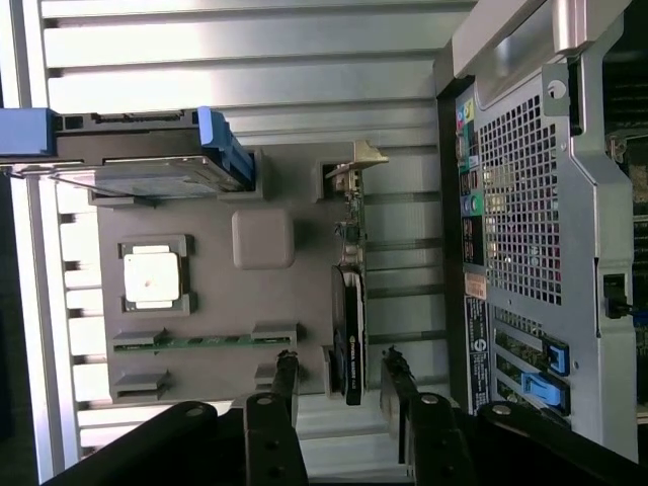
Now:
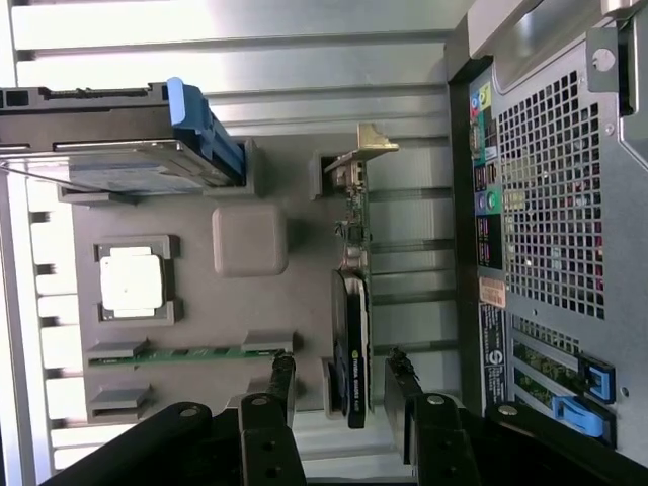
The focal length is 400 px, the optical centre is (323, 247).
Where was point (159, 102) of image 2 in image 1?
[190, 125]
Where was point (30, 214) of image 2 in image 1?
[59, 215]
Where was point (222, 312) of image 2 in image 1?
[232, 304]
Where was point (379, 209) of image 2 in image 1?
[374, 211]
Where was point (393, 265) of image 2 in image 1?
[387, 262]
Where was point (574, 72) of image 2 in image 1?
[537, 96]
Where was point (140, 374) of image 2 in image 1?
[159, 359]
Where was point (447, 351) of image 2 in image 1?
[436, 340]
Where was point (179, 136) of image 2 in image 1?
[205, 152]
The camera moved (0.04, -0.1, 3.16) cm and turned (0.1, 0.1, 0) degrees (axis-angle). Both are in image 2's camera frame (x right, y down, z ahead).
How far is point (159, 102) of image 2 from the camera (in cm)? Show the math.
Same point in image 1: (190, 125)
Lens distortion: small
With the camera's turn undone = (190, 125) rotated by (-0.1, -0.1, 0) degrees = (189, 126)
Disparity in x = 189 - 159 = 30 px
Pixels from centre = 189 - 323 = -134 px
Depth = (focal length × move right - pixels from centre × move ahead) / disparity = (400 × 0.04 - (-134) × 3.16) / 30 = (16 - (-423.44)) / 30 = 439.44 / 30 = 14.6 cm
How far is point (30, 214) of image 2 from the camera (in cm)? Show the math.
Same point in image 1: (59, 215)
Lens distortion: small
With the camera's turn undone = (59, 215) rotated by (-0.1, -0.1, 0) degrees = (58, 216)
Disparity in x = 58 - 30 = 28 px
Pixels from centre = 58 - 323 = -265 px
Depth = (focal length × move right - pixels from centre × move ahead) / disparity = (400 × 0.04 - (-265) × 3.16) / 28 = (16 - (-837.4)) / 28 = 853.4 / 28 = 30.5 cm
